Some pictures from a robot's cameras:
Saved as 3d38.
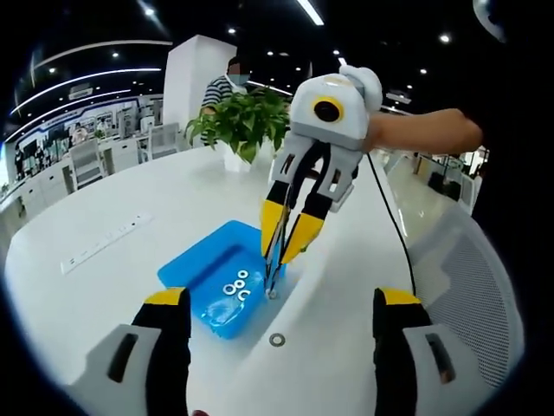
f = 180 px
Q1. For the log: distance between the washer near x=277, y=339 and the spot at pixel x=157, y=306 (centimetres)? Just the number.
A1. 17.1

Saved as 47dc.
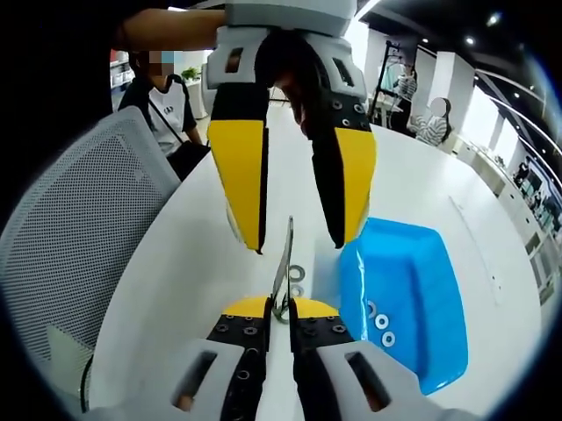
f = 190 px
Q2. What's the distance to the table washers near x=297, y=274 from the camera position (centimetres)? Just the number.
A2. 17.8

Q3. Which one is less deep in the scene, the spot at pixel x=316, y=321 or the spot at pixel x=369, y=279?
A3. spot at pixel x=316, y=321

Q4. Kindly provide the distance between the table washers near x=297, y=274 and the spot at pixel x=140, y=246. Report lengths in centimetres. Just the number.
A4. 18.9

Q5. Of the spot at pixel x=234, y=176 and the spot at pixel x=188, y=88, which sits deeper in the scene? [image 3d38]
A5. spot at pixel x=188, y=88

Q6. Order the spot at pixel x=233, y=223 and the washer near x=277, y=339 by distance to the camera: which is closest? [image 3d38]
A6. washer near x=277, y=339

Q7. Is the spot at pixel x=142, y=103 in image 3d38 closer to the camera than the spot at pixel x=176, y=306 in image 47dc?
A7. no

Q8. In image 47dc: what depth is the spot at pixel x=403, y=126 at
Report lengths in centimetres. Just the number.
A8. 178.7

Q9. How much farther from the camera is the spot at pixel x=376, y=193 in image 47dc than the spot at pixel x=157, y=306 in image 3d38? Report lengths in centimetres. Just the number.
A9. 22.1

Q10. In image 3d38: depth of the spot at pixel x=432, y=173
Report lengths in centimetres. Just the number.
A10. 378.9

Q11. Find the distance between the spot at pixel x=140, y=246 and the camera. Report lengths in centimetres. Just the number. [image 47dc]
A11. 17.7

